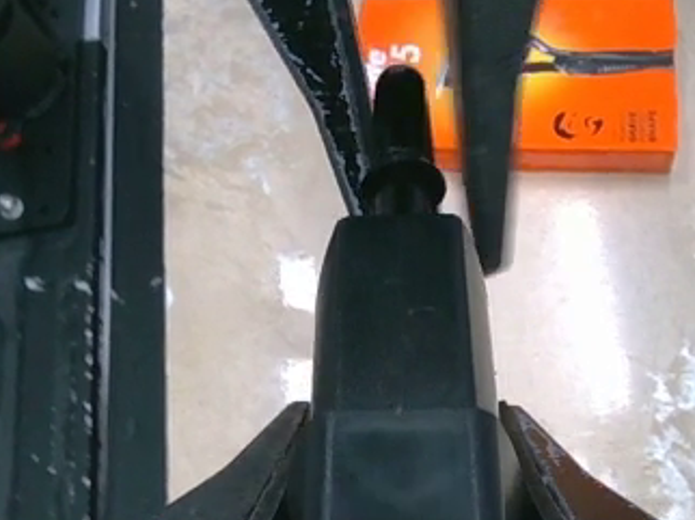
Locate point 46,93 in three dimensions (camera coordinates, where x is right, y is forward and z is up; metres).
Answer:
(-0.178, 0.528, 0.098)

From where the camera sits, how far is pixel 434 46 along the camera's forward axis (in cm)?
47.9

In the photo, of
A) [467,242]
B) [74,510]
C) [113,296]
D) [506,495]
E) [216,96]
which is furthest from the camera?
[216,96]

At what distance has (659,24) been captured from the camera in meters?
0.453

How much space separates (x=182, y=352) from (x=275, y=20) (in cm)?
35.6

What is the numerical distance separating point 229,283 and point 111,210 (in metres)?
0.091

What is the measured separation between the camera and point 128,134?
529mm

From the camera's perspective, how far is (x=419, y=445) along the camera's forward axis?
0.092 m

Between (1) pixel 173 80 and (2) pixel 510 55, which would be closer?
(2) pixel 510 55

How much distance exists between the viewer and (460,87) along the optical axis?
133 mm

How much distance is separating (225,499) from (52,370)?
0.401 metres

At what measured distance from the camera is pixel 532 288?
1.427 ft

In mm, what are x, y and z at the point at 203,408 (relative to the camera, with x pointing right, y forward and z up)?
(-74, 448, -78)

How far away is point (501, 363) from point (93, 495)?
0.722 feet

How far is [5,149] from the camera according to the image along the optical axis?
0.529 metres

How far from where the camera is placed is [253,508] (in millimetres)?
96

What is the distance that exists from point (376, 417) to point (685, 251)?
1.223 ft

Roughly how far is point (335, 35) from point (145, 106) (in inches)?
16.88

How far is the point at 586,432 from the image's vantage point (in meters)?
0.400

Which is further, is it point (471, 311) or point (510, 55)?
point (510, 55)

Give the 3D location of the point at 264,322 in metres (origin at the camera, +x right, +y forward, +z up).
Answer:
(-0.044, 0.460, -0.034)

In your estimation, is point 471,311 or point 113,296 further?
point 113,296

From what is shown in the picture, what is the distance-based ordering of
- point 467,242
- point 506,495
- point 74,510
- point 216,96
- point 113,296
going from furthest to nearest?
1. point 216,96
2. point 113,296
3. point 74,510
4. point 467,242
5. point 506,495
